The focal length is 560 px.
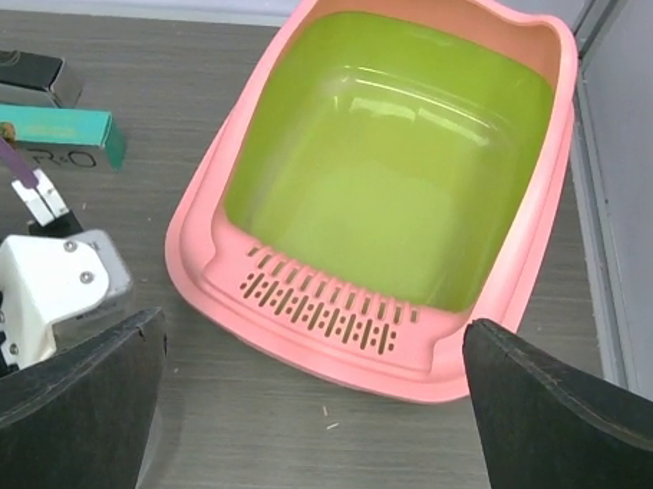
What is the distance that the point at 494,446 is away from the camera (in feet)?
0.403

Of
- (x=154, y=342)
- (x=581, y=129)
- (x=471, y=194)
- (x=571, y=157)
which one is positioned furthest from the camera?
(x=581, y=129)

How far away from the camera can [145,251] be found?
526mm

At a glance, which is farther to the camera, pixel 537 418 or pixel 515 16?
pixel 515 16

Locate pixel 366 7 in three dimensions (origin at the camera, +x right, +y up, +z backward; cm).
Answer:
(3.8, 22.7, -54.2)

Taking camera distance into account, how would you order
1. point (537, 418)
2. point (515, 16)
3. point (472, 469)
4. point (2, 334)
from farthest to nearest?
point (515, 16) > point (472, 469) > point (2, 334) > point (537, 418)

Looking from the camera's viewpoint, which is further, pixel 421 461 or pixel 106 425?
pixel 421 461

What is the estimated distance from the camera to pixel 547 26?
458 millimetres

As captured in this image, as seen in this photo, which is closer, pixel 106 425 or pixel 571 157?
pixel 106 425

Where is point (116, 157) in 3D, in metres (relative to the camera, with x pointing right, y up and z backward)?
(-0.208, 0.087, -0.557)

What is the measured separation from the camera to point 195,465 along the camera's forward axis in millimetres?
444

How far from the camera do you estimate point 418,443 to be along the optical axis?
0.458 meters

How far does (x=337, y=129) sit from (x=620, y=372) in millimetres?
360

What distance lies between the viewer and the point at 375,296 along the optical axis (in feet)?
1.396

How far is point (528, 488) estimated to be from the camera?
0.336 ft

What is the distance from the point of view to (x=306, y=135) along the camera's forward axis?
589mm

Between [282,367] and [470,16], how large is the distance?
0.356 meters

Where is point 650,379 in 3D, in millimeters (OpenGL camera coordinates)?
(293, -122, -502)

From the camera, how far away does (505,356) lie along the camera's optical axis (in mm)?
117

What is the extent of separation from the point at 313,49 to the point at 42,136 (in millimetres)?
269

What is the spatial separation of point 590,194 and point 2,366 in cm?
57.5

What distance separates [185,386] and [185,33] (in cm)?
40.8

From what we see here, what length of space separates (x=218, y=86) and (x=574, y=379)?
0.577 meters
